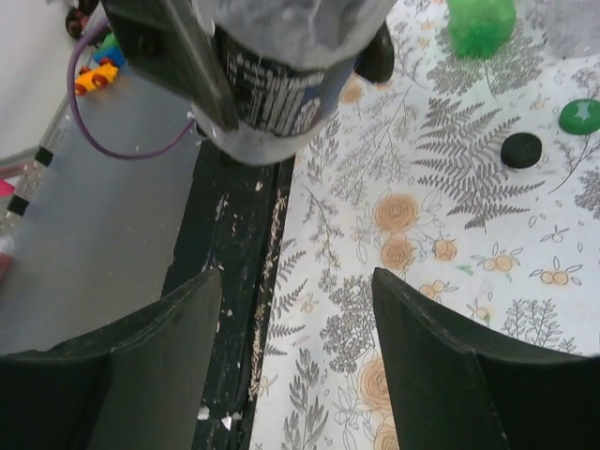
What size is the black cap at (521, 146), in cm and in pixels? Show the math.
Actual span ≈ 3.1 cm
Endpoints: (521, 132), (521, 168)
Span in pixels = 168 − 132 = 36 px
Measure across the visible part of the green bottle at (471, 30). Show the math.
Actual span ≈ 6.0 cm
Endpoints: (448, 30), (513, 30)
Span in pixels = 513 − 448 = 65 px
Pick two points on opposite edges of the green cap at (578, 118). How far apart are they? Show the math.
Actual span ≈ 3.0 cm
Endpoints: (578, 98), (578, 135)
Span in pixels = 135 − 98 = 37 px
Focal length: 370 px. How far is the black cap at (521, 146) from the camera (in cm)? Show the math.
Depth = focal length × actual span / span in pixels = 370 × 3.1 / 36 = 31.9 cm
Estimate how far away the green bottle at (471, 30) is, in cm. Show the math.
Depth = focal length × actual span / span in pixels = 370 × 6.0 / 65 = 34.2 cm
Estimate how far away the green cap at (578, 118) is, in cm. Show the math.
Depth = focal length × actual span / span in pixels = 370 × 3.0 / 37 = 30.0 cm
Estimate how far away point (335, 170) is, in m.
0.388
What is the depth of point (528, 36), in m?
0.365
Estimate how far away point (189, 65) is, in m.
0.111
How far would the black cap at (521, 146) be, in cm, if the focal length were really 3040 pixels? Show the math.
Depth = focal length × actual span / span in pixels = 3040 × 3.1 / 36 = 261.8 cm
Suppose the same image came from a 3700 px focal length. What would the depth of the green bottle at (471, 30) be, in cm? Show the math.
Depth = focal length × actual span / span in pixels = 3700 × 6.0 / 65 = 341.5 cm
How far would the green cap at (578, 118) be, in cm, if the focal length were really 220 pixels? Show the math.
Depth = focal length × actual span / span in pixels = 220 × 3.0 / 37 = 17.8 cm
